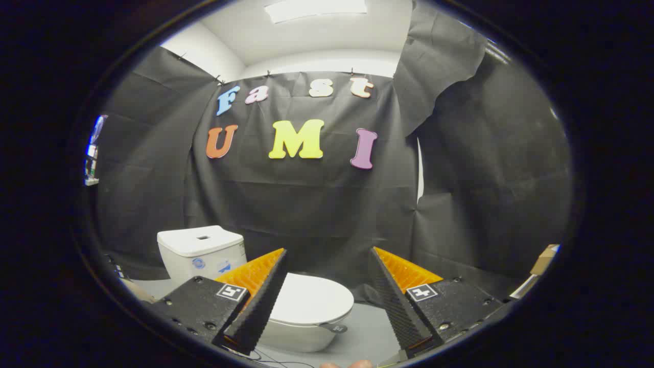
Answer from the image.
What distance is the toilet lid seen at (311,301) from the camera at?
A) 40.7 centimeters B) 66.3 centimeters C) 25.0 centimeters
A
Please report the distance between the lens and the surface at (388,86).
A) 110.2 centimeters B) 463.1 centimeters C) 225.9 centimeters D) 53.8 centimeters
A
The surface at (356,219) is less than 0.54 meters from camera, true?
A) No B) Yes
A
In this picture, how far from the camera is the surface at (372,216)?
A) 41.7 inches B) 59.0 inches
A
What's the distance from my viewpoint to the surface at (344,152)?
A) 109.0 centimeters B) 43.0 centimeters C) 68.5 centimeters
A
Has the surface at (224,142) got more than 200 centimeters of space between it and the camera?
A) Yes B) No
B
